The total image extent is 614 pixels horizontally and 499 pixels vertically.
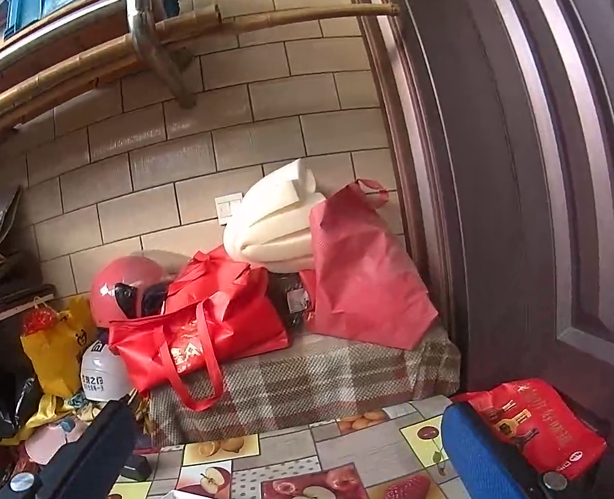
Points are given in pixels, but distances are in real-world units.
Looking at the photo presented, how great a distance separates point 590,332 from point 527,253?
0.843 feet

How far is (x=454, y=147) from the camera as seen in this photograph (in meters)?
0.740

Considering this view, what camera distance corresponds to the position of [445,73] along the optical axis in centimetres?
73.0

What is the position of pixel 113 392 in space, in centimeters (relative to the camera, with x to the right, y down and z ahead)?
(-51.9, 37.2, 81.7)

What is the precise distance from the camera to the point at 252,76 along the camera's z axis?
106.7 cm

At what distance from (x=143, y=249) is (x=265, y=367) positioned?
0.580 m

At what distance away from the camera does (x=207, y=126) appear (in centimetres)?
106.3

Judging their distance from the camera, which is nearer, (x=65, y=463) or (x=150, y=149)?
(x=65, y=463)

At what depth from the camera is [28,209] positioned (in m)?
1.004

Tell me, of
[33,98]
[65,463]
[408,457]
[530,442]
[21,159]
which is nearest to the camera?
[65,463]

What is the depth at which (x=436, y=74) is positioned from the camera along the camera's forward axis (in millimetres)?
728

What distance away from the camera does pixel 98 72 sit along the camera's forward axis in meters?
0.664

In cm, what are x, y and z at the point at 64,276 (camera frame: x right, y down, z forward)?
(-82.0, 6.6, 103.3)

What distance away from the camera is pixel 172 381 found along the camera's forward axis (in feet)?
2.353

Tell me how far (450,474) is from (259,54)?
121.6 cm

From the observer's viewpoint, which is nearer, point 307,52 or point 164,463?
point 164,463

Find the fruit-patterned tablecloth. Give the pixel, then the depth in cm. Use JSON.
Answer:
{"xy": [352, 487], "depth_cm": 47.7}

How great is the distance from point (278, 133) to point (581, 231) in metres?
0.869
